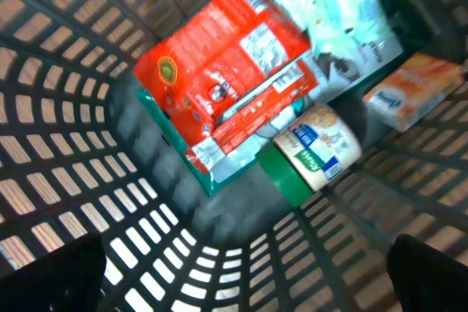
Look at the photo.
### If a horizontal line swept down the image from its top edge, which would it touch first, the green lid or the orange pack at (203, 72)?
the orange pack

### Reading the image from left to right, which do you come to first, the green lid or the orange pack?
the orange pack

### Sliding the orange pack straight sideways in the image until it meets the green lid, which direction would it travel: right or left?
right

